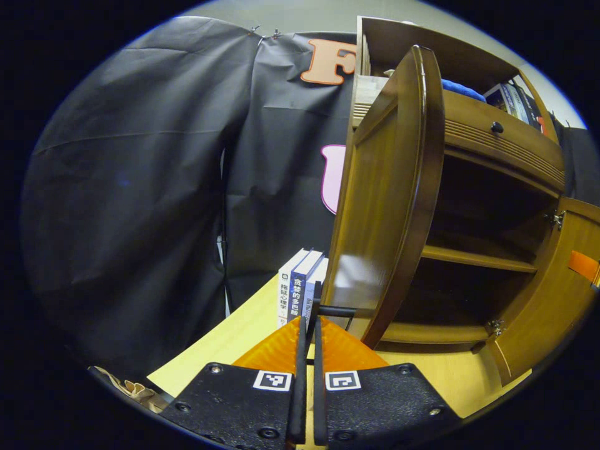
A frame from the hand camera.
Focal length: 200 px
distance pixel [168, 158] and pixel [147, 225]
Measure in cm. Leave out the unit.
19.8
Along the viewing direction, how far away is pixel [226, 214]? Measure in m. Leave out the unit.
0.629
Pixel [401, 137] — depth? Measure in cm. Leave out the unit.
11.4
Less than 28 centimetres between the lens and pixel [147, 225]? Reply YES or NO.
NO
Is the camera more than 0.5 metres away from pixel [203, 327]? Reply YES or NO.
YES
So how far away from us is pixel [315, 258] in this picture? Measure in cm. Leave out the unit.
48.0
